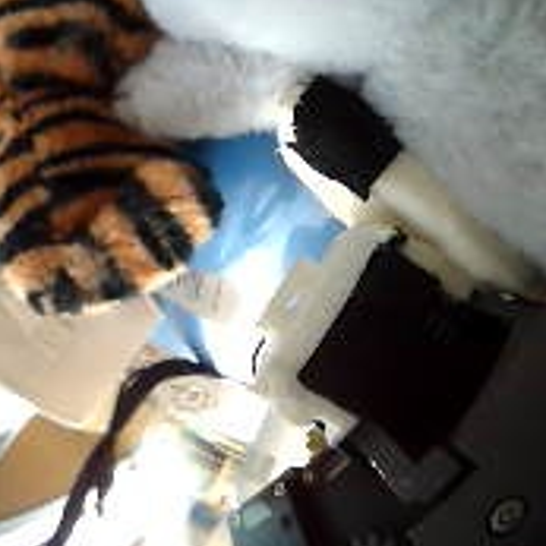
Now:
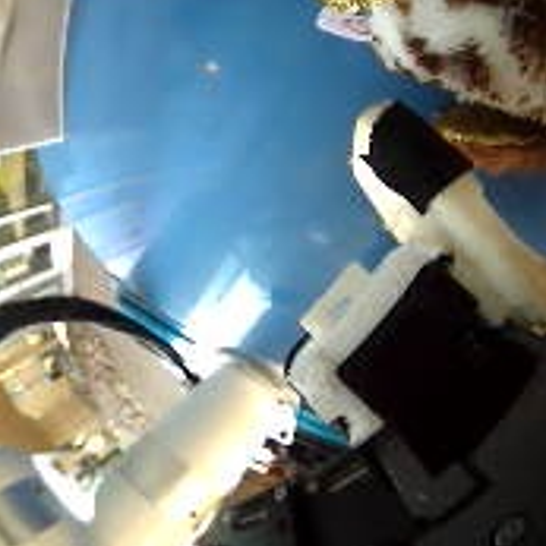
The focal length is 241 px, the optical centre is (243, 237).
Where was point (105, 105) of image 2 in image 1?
hidden
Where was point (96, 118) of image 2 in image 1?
hidden
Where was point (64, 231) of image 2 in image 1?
hidden
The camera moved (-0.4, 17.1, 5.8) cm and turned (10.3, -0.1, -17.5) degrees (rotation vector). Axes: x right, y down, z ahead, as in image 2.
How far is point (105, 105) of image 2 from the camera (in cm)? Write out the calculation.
Match in image 1: hidden, so can't triangulate
Depth ≈ 17.2 cm
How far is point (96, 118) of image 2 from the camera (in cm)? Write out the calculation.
Match in image 1: hidden, so can't triangulate
Depth ≈ 18.6 cm
